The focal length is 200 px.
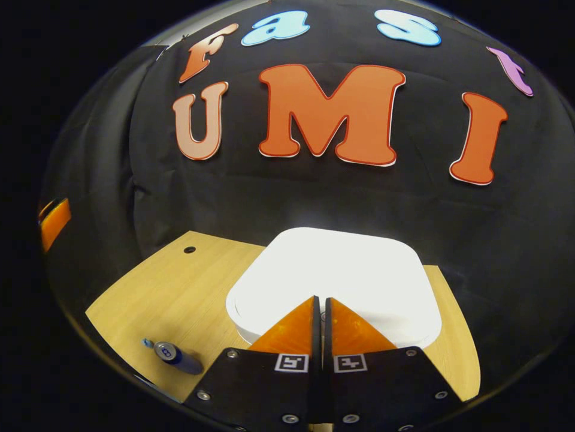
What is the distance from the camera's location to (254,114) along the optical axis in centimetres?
45.8

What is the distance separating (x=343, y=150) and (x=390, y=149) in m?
0.114

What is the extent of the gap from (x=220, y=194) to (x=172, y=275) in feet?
1.196

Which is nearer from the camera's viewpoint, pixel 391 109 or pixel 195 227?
pixel 391 109

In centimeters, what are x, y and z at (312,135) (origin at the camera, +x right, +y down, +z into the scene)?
(5.5, -22.4, 42.7)

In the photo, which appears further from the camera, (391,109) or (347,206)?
(347,206)

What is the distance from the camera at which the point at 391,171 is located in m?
0.410

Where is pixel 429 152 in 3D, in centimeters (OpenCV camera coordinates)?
(32.8, -18.0, 33.9)

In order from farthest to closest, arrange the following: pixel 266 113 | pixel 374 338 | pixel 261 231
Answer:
pixel 261 231 > pixel 266 113 > pixel 374 338

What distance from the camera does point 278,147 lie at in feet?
1.572

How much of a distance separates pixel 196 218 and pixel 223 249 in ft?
0.781

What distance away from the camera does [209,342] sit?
12.21 inches

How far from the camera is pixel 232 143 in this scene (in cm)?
52.9

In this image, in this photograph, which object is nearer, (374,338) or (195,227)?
(374,338)

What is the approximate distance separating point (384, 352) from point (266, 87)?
58.2 centimetres

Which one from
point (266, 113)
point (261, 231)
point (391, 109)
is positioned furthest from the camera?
point (261, 231)

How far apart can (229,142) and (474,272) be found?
984mm

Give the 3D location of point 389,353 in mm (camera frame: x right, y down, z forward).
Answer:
(43, 72, 56)

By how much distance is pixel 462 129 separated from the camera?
26.2cm

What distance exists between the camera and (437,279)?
0.414 m

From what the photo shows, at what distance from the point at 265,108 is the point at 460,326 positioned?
81.2cm

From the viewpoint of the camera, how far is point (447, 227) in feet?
1.320

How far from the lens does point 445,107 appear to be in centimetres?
25.6
